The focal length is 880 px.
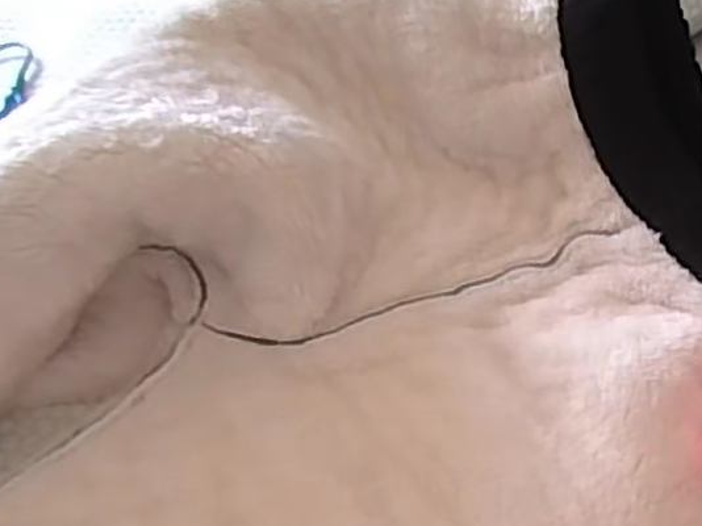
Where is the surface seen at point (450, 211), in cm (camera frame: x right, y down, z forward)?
(5.6, -2.9, 49.3)

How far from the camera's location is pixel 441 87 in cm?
48.3

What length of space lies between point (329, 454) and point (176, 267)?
14.7 cm

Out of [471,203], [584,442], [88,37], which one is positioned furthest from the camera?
[88,37]

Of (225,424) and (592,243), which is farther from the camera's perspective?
(592,243)

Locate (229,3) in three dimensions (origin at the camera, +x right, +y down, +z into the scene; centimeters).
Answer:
(-6.7, -14.6, 51.0)

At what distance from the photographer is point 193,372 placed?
443 millimetres

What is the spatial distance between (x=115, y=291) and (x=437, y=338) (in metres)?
0.179

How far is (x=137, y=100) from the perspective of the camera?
0.427 metres

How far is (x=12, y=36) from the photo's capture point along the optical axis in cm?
75.9

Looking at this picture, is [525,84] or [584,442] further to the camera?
[525,84]

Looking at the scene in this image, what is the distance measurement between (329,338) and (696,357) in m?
0.182

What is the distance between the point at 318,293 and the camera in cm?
44.7

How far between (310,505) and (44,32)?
1.734 feet

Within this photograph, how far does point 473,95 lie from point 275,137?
0.116 metres

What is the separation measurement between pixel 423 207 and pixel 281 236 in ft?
0.331

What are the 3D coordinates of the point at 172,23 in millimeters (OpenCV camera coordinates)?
(-95, -130, 494)

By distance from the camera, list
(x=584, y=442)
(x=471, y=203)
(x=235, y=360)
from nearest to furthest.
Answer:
(x=584, y=442)
(x=235, y=360)
(x=471, y=203)

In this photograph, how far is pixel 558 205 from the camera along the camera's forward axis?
1.592 feet

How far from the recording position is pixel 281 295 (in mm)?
447

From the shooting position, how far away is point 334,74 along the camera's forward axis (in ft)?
1.686

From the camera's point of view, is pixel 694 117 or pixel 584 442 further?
pixel 694 117

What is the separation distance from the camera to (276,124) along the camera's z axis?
0.453 metres
